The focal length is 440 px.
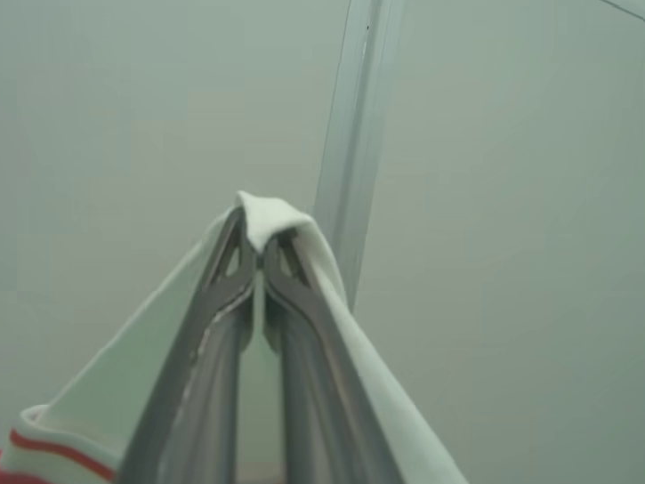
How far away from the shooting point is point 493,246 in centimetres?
62.4

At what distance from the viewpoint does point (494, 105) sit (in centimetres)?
60.8

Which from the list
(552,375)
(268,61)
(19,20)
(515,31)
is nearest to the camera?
(19,20)

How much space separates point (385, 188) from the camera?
551 millimetres

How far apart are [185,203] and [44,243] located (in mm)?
144

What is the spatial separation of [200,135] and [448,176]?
323 mm

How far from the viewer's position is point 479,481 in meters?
0.618

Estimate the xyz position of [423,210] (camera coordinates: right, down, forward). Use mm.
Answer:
(125, -41, 576)

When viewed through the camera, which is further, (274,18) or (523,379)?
(523,379)

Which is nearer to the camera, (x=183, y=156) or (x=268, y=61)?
(x=183, y=156)

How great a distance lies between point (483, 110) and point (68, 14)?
1.699 ft

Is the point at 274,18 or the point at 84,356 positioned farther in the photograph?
the point at 274,18

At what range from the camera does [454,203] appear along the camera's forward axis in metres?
0.594

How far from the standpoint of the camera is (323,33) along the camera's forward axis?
0.509 metres

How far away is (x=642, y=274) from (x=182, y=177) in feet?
2.286

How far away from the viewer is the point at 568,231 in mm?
673

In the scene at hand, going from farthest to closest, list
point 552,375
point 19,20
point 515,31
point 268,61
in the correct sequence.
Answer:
point 552,375 > point 515,31 > point 268,61 > point 19,20

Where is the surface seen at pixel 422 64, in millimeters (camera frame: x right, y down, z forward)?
(126, -226, 562)

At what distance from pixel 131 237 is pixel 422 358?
15.06 inches

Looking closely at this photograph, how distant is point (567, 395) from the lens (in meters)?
0.685

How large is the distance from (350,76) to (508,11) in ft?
0.845

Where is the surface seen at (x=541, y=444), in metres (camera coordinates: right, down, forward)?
(0.292, 0.272, 0.666)

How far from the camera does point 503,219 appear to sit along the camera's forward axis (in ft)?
2.060
